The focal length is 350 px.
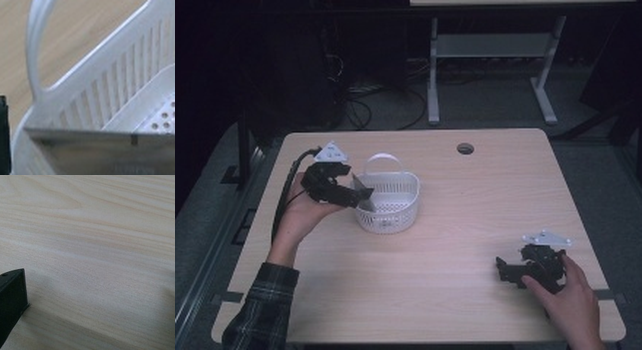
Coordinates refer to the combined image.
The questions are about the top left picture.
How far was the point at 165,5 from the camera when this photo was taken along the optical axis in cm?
20.1

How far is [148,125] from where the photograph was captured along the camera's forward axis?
0.26 meters

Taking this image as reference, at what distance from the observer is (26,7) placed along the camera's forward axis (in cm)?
34.8

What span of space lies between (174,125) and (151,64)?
55 mm

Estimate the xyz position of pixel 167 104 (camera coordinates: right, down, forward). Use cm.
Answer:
(6.2, 1.3, 26.7)

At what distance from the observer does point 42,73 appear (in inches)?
11.88

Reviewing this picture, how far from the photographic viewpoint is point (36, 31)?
13.6 centimetres

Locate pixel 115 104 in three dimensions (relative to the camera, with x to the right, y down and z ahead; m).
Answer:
(0.019, 0.011, 0.226)

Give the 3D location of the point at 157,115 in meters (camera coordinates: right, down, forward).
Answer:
(0.054, 0.022, 0.263)

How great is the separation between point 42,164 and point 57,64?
0.452 feet

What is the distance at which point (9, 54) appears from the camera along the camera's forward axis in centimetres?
31.7

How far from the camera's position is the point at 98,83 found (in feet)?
0.63

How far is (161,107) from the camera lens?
266 mm

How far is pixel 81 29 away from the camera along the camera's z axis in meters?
0.32
